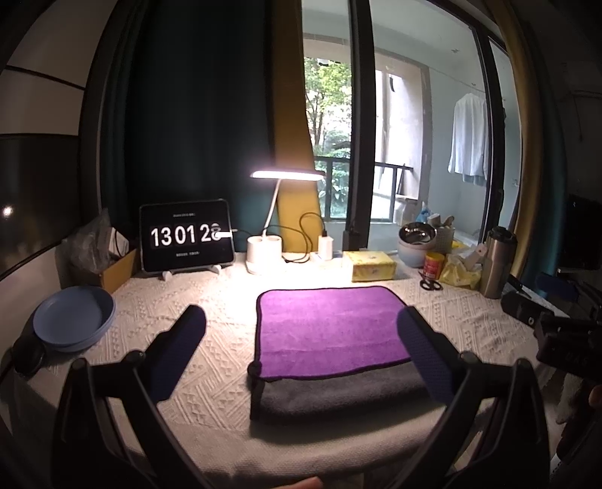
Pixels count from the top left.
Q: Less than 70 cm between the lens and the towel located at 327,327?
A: yes
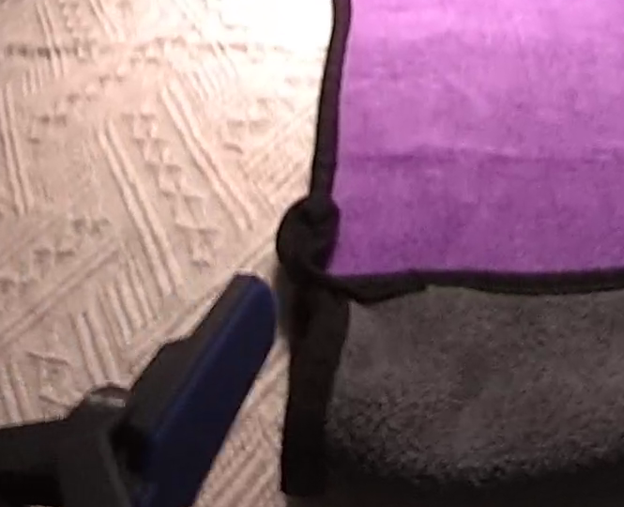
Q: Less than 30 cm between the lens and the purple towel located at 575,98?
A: yes
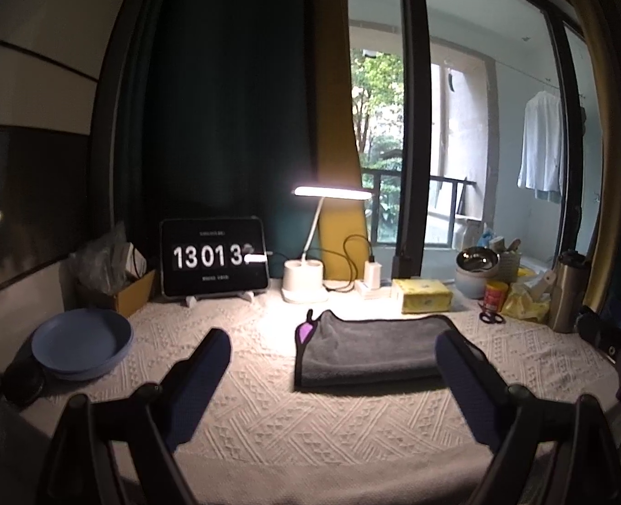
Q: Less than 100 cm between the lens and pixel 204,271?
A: yes
